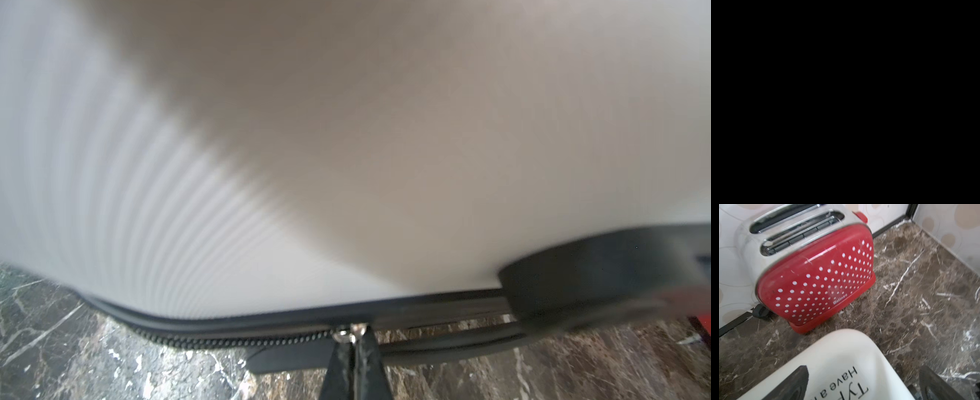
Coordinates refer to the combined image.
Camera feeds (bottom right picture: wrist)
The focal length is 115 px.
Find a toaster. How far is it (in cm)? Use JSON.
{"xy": [815, 280], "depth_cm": 21.1}
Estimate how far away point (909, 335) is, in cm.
33.6
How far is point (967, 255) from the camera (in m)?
0.473
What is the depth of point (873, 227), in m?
0.470
